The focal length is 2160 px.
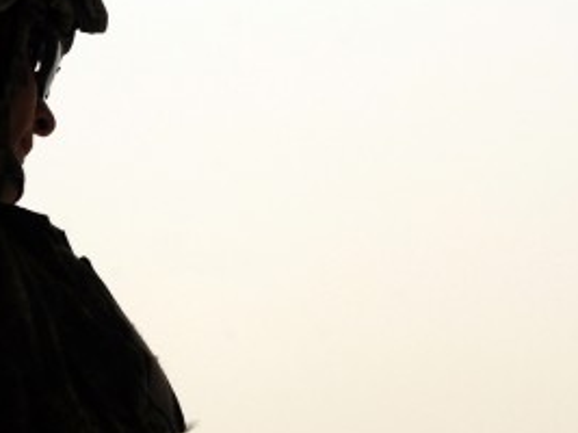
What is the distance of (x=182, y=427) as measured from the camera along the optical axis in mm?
1298

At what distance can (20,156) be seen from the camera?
1.42 metres

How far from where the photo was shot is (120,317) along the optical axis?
126cm

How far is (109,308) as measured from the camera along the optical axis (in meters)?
1.26

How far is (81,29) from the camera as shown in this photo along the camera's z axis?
1.51 metres

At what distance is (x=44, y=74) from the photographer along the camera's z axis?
1.44 meters

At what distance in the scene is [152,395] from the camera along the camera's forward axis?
4.07 feet
